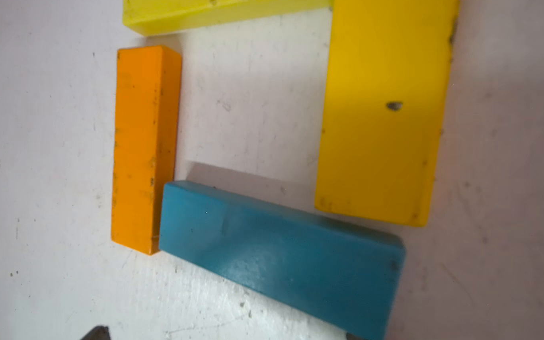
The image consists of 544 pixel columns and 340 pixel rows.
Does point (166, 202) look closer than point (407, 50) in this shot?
No

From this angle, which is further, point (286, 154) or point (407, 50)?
point (286, 154)

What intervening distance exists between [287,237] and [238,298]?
1.80 inches

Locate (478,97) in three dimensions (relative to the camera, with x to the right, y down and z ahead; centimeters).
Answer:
(5.9, -1.9, 8.9)

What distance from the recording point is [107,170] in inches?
5.70

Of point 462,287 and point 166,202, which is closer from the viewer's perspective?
point 462,287

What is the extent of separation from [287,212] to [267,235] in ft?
0.036

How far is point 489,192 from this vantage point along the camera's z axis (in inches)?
3.48

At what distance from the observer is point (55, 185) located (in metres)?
0.163

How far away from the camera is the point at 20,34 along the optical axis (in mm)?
173

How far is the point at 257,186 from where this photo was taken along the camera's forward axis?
0.370 feet

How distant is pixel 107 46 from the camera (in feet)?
0.462

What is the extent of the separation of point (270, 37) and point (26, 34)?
0.610 feet

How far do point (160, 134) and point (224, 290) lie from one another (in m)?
0.073

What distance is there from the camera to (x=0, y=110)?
0.619 feet

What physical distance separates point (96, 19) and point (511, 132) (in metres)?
0.188

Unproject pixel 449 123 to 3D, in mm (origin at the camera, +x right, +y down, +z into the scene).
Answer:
(53, -13, 92)

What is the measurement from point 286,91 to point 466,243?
75mm

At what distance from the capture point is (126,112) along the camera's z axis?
119mm

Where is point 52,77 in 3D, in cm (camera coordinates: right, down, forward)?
(-14.5, -5.7, 16.1)

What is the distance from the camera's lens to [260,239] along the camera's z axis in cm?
9.8
